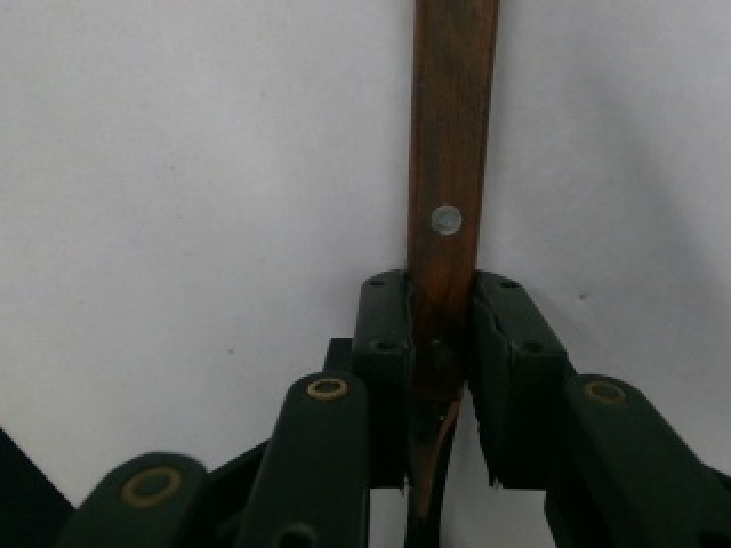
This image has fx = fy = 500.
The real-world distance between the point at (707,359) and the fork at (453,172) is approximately 3.0 inches.
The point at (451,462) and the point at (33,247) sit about 3.8 inches from each other.
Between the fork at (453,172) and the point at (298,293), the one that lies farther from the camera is the point at (298,293).
